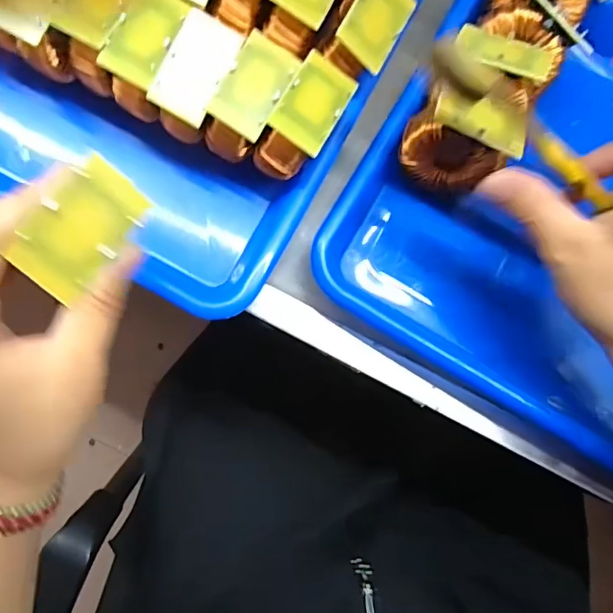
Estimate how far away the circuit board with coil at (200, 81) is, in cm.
27.1
